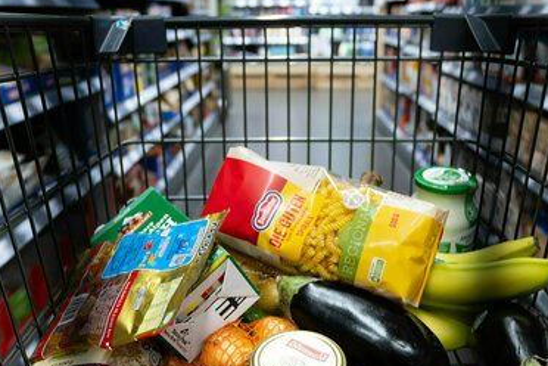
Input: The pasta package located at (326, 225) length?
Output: 24.0 centimeters
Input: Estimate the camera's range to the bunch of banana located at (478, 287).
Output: 62.2 centimeters
